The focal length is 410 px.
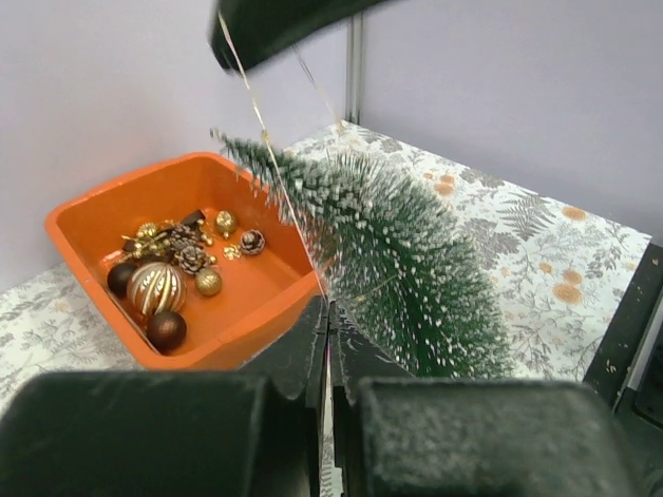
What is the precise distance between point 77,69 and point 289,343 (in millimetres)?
634

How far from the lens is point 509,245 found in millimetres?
686

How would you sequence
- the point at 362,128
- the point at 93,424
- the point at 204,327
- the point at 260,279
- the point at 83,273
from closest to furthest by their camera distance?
the point at 93,424
the point at 83,273
the point at 204,327
the point at 260,279
the point at 362,128

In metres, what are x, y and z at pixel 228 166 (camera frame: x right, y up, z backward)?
(-0.168, 0.135, -0.675)

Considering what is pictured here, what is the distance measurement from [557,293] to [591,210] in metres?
0.277

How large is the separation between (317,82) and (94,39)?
18.82 inches

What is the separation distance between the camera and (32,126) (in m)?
0.553

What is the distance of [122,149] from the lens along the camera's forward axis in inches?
26.03

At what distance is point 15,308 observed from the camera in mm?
592

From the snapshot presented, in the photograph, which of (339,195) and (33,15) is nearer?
(339,195)

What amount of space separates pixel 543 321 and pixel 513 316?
39mm

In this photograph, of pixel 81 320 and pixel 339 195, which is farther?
pixel 81 320

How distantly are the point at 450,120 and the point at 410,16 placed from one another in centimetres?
22.4

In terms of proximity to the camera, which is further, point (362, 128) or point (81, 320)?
point (362, 128)

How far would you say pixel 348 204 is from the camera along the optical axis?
0.177 metres

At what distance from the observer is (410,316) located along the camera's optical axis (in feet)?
0.690

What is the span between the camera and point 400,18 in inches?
33.31

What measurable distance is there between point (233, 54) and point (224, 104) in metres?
0.697

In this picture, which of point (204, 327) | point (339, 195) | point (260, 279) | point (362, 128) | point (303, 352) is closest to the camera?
point (303, 352)

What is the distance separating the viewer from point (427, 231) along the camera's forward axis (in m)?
0.195

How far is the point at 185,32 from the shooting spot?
652 millimetres

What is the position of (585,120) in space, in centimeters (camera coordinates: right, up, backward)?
(44.3, 22.3, -71.2)

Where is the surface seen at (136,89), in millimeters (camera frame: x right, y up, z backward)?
(-301, 247, -636)
